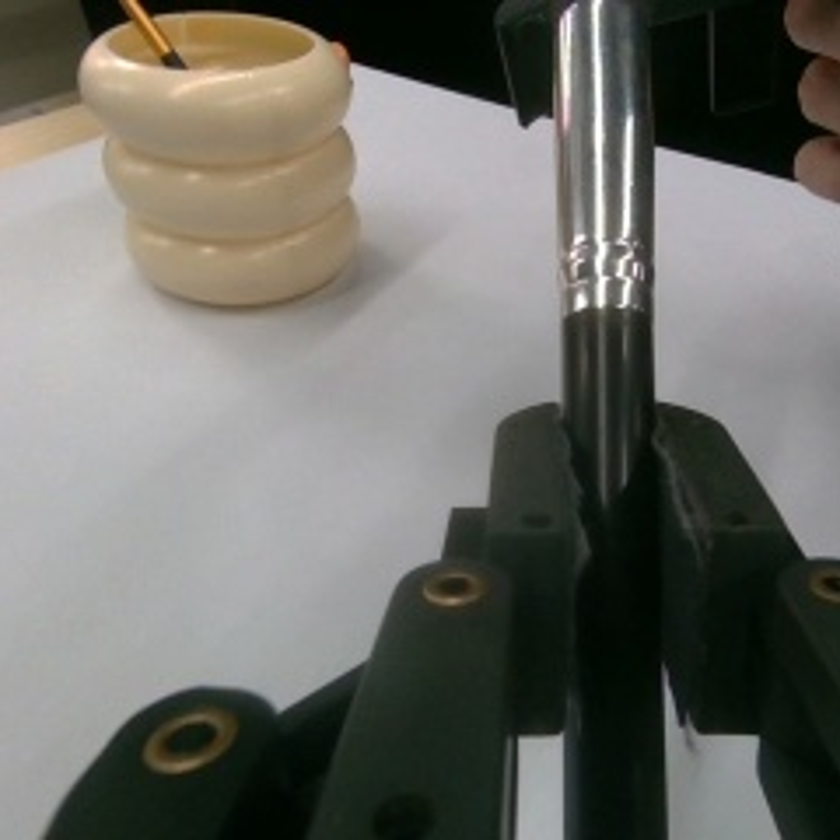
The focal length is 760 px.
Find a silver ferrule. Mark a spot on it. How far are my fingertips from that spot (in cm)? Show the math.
Where the fingertips would meet: pixel (596, 470), depth ≈ 11.4 cm
Silver ferrule: pixel (600, 85), depth ≈ 8.9 cm
Forward = object depth - fingertip depth = 8.9 - 11.4 = -2.5 cm
Right of the fingertips ≈ -0.2 cm
Down from the fingertips ≈ -4.7 cm
Total distance = √(forward² + right² + down²) = √((-2.5)² + (-0.2)² + (-4.7)²) = 5.3 cm
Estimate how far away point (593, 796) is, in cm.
8.6
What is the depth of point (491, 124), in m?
0.528
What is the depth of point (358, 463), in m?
0.271
